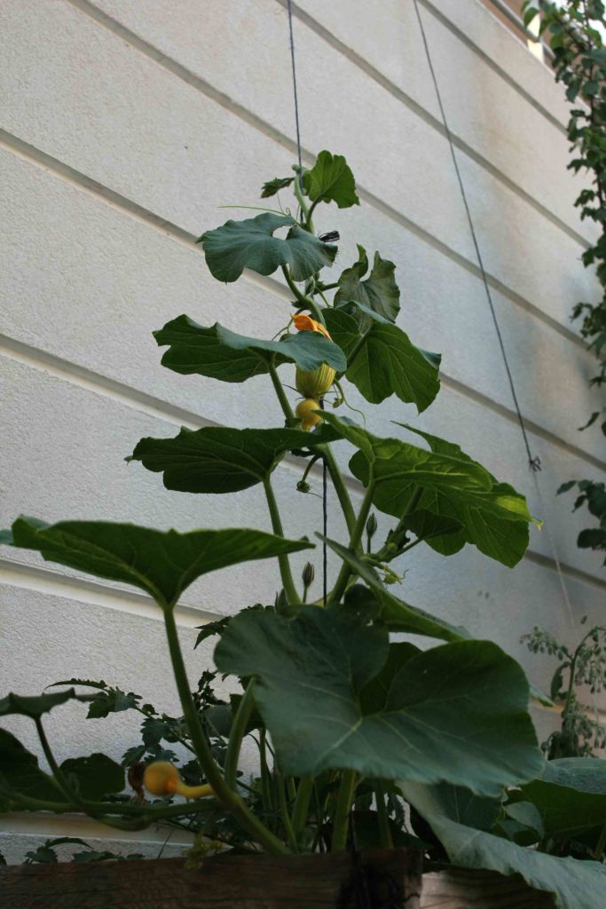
From the camera's viewpoint, the closer of the green stem at <206, 753> and the yellow squash flower at <313, 376> is the green stem.
The distance between the lens and the large green leaf at <416, 714> is 1.11 metres.
The z-distance from the camera to the point at <102, 731> is 1.68 metres.
In camera coordinates, the point at <177, 448> has a depth of 1.33 metres.
Of the point at <92, 58> and the point at <377, 295>, the camera is farther from the point at <92, 58>.
A straight line from the yellow squash flower at <313, 376> to the green stem at <206, 753> would be 0.43 metres long.
